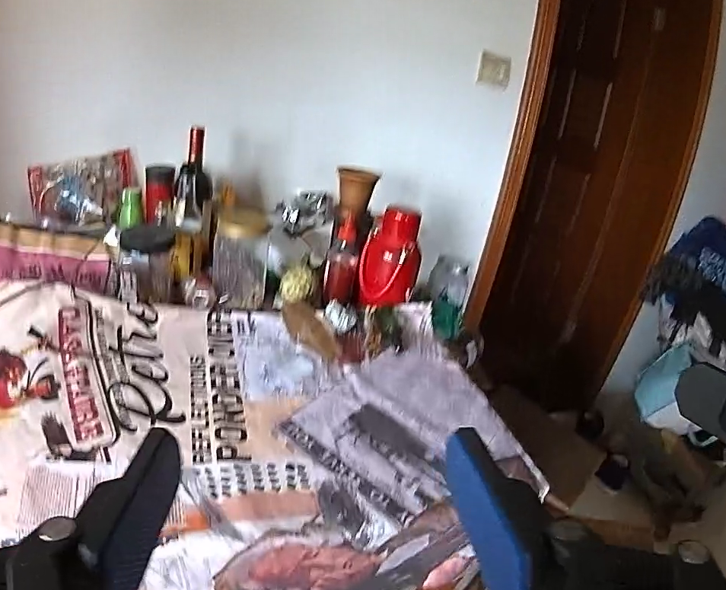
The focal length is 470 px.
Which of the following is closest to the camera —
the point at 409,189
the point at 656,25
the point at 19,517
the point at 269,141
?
the point at 19,517

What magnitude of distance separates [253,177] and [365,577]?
2.704 feet

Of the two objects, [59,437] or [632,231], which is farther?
[632,231]

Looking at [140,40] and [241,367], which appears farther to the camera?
[140,40]

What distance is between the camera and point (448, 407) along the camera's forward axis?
2.173 feet

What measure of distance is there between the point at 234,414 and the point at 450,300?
0.78m

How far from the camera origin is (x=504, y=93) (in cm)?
108.0

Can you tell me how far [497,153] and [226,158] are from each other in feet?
2.26

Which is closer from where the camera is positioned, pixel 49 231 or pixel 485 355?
pixel 49 231

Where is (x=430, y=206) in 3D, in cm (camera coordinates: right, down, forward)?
(17.5, -22.7, 117.9)

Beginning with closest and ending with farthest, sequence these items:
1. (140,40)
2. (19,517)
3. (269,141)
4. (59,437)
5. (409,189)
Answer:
(19,517), (59,437), (140,40), (269,141), (409,189)

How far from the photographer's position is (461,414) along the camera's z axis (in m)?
0.65

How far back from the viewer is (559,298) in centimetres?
199.1

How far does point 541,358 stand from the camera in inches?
82.67

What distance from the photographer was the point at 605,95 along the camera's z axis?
1.62 metres

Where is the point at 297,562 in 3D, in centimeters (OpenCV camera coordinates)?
(-6.6, 29.2, 44.7)

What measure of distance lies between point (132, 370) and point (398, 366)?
407mm

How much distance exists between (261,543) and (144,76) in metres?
0.88

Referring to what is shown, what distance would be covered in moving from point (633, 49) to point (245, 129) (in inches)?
62.26

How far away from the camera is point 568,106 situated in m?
1.78

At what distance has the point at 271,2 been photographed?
2.684 feet

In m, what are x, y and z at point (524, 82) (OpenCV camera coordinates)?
(0.433, -0.554, 1.081)

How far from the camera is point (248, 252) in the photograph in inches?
29.99
